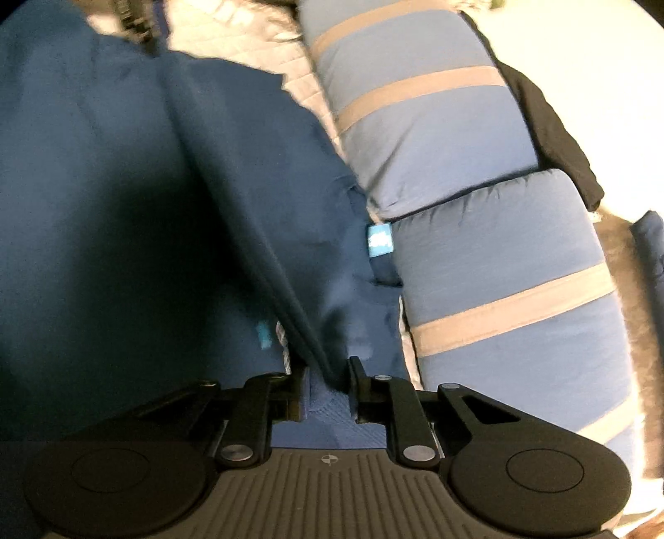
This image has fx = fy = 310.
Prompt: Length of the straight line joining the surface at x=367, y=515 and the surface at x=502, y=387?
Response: Just about 397 mm.

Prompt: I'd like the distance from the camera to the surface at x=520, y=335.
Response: I'd estimate 352 mm.

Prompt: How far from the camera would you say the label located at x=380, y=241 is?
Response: Roughly 404 mm from the viewpoint.

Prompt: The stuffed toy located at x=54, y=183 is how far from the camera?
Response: No stuffed toy in view, so I can't say.

